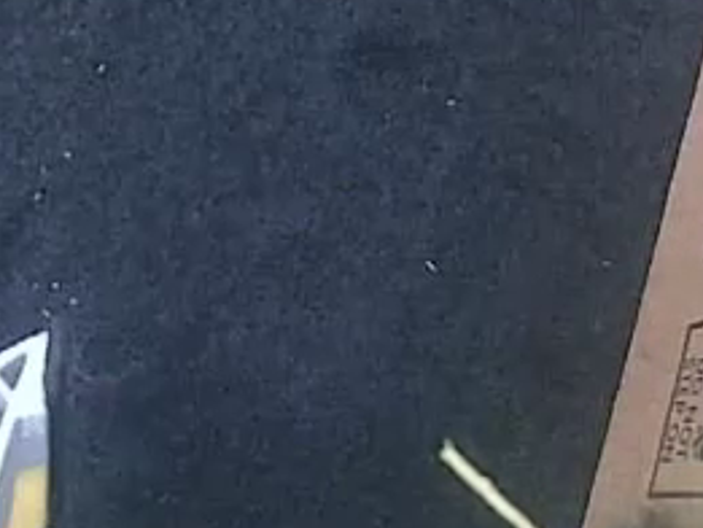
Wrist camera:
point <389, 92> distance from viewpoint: 17 centimeters.
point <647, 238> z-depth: 18 centimeters.
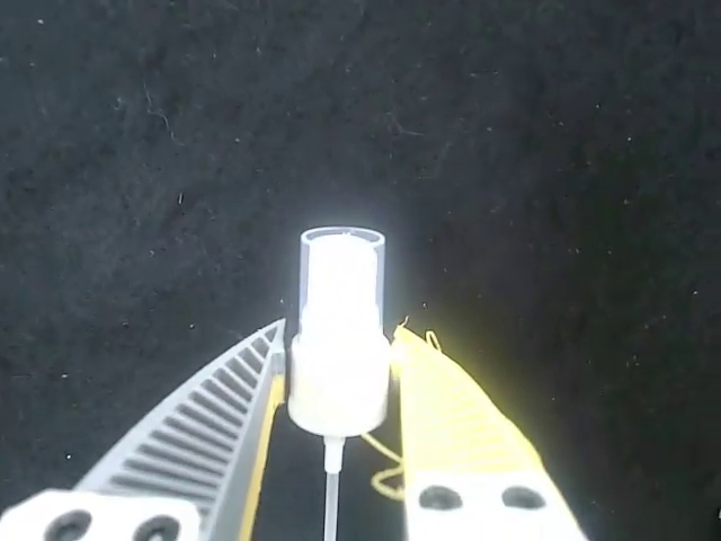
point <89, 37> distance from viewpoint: 15 centimeters.
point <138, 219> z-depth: 16 centimeters.
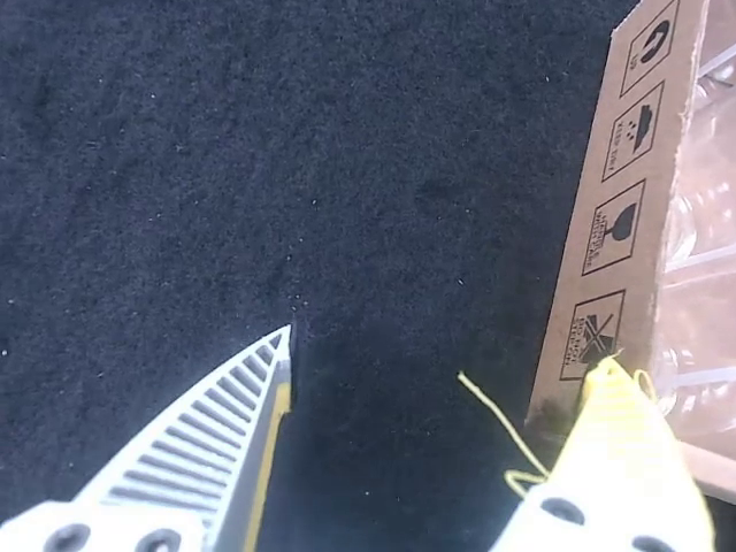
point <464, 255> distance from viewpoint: 17 centimeters.
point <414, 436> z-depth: 15 centimeters.
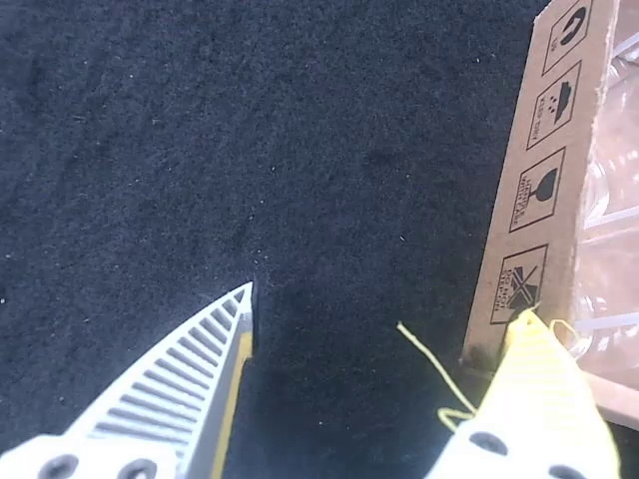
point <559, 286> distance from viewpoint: 12 centimeters.
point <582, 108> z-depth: 14 centimeters.
